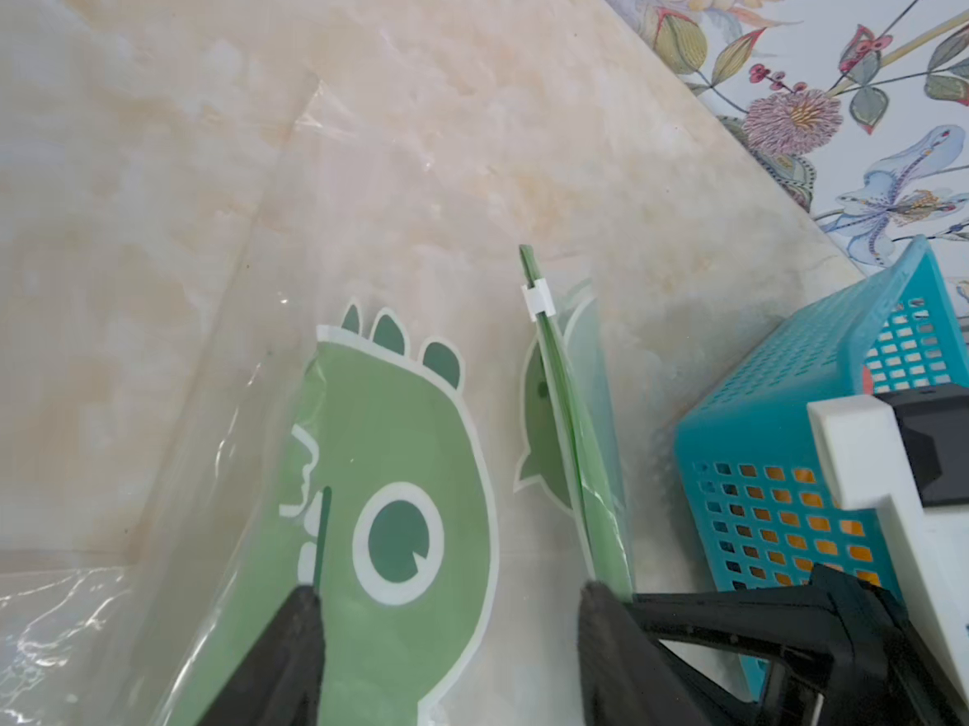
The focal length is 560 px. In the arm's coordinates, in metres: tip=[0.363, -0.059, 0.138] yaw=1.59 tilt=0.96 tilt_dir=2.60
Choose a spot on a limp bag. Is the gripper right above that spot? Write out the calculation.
Limp bag: pixel (342, 472)
Where the gripper would land: (238, 554)
Error right in the picture: about 0.036 m
Error up in the picture: about 0.025 m
Picture right, in the arm's axes = (cos(yaw), sin(yaw)) = (cos(1.59), sin(1.59)) = (-0.019, 1.000)
Picture up, in the arm's axes = (-sin(yaw), cos(yaw)) = (-1.000, -0.019)
Move = error right * picture right + error up * picture up = 0.036 * (-0.019, 1.000) + 0.025 * (-1.000, -0.019) = (-0.026, 0.036) m
Goal = tip + move = (0.363, -0.059) + (-0.026, 0.036) = (0.337, -0.023) m
Distance to move = sqrt((-0.026)^2 + 0.036^2) = 0.044 m
Lined up (within 0.02 m)? 0.044 >= 0.02, so no
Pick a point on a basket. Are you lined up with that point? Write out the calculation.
Basket: pixel (799, 531)
Where the gripper would land: (238, 554)
Error right in the picture: about 0.233 m
Error up in the picture: about 0.000 m
Picture right, in the arm's axes = (cos(yaw), sin(yaw)) = (cos(1.59), sin(1.59)) = (-0.019, 1.000)
Picture up, in the arm's axes = (-sin(yaw), cos(yaw)) = (-1.000, -0.019)
Move = error right * picture right + error up * picture up = 0.233 * (-0.019, 1.000) + 0.000 * (-1.000, -0.019) = (-0.004, 0.233) m
Goal = tip + move = (0.363, -0.059) + (-0.004, 0.233) = (0.359, 0.174) m
Distance to move = sqrt((-0.004)^2 + 0.233^2) = 0.233 m
Lined up (within 0.02 m)? 0.233 >= 0.02, so no
